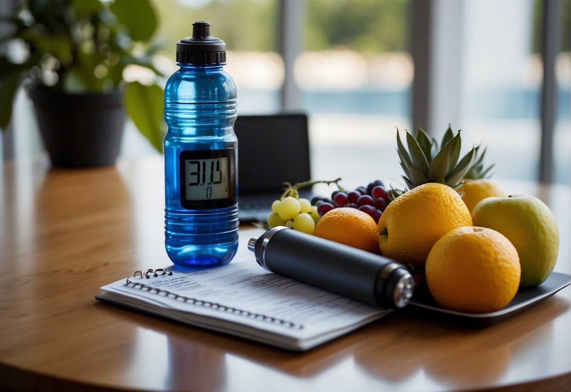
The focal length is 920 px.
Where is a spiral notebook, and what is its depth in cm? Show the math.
Position in the image: (244, 303)
Edges: (102, 287), (388, 312)
Span in the image = √((388 − 102)² + (312 − 287)²) = 287 px
Physical span ≈ 23.1 cm
Distance = focal length × physical span / span in the image = 920 × 23.1 / 287 = 74.0 cm
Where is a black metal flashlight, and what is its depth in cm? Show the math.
Position in the image: (334, 267)
Edges: (249, 241), (412, 291)
Span in the image = √((412 − 249)² + (291 − 241)²) = 170 px
Physical span ≈ 13.8 cm
Distance = focal length × physical span / span in the image = 920 × 13.8 / 170 = 74.7 cm
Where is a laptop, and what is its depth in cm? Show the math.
Position in the image: (269, 160)
Edges: (251, 222), (285, 113)
Span in the image = √((285 − 251)² + (222 − 113)²) = 114 px
Physical span ≈ 15.4 cm
Distance = focal length × physical span / span in the image = 920 × 15.4 / 114 = 124.3 cm
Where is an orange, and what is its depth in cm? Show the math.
Position in the image: (472, 271)
Edges: (425, 271), (520, 271)
Span in the image = 520 − 425 = 95 px
Physical span ≈ 7.4 cm
Distance = focal length × physical span / span in the image = 920 × 7.4 / 95 = 71.7 cm
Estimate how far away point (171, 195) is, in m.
0.822
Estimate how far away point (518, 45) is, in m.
2.041
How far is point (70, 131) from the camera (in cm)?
153.5
